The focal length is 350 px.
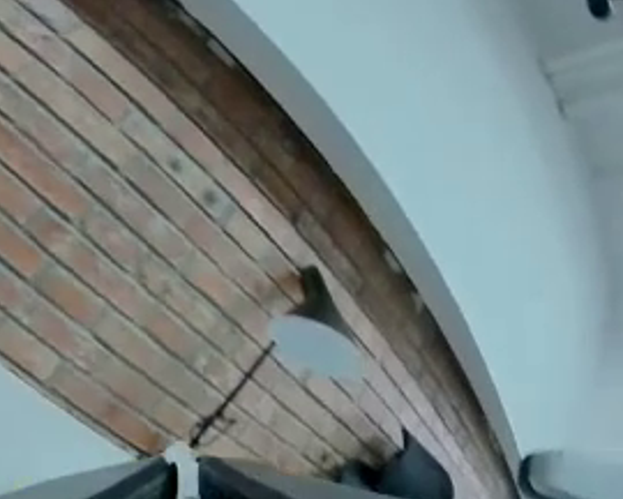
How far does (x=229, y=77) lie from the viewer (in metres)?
0.660

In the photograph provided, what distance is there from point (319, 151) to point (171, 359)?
21.30 inches

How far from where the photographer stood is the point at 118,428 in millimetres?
485

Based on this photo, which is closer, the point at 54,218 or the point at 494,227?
the point at 54,218

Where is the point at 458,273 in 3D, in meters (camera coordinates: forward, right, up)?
(0.883, 0.358, -0.053)

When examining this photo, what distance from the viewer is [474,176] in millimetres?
961

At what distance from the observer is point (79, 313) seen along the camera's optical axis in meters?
0.459

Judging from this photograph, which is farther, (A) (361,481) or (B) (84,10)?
(A) (361,481)

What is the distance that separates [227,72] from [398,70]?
0.375m

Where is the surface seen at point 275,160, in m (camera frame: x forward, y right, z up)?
(0.718, -0.067, 0.182)

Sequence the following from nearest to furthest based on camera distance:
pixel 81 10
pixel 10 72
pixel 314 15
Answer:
pixel 10 72, pixel 81 10, pixel 314 15

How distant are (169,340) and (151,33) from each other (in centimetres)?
57.6

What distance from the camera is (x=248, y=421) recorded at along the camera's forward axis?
0.653 metres

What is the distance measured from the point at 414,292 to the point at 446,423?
515mm

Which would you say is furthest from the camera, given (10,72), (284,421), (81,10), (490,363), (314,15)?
(490,363)

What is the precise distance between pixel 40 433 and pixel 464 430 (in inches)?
54.01

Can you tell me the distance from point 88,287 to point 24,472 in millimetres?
313

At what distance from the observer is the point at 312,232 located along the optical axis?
771 millimetres

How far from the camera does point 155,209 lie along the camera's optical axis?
0.553 meters

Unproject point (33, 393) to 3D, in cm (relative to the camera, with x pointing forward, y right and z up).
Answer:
(38.3, -40.9, -22.0)

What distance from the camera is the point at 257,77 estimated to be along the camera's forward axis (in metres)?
0.640

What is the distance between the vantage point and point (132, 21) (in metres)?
0.538

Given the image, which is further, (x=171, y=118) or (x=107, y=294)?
(x=171, y=118)
